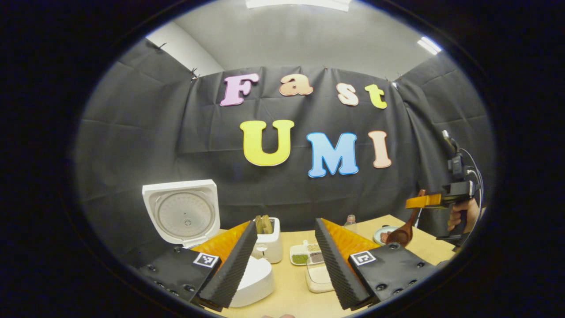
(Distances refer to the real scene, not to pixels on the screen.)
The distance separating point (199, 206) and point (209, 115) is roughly 788 mm.
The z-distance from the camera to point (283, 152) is 898 mm.
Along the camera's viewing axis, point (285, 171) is 894 mm out.
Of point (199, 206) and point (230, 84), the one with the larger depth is point (230, 84).
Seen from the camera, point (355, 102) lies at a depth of 913 mm.
